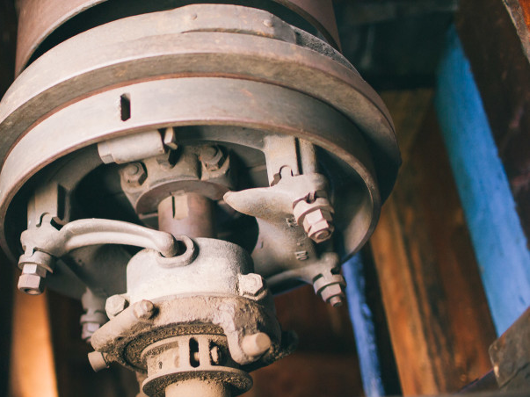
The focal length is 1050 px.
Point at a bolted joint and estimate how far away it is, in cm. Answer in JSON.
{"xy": [315, 219], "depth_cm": 117.1}
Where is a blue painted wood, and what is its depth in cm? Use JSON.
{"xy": [362, 328], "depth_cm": 178.9}
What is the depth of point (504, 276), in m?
1.606
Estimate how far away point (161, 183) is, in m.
1.288
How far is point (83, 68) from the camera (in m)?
1.174
